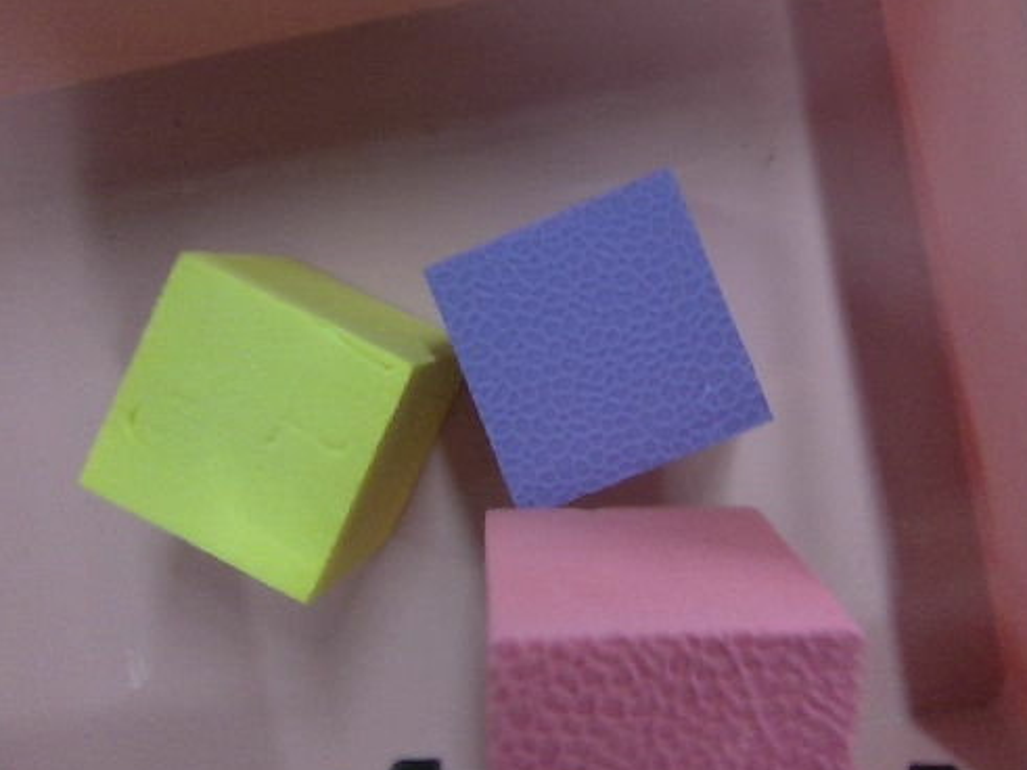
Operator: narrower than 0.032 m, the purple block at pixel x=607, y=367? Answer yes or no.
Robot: no
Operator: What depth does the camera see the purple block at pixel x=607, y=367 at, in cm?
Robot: 21.4 cm
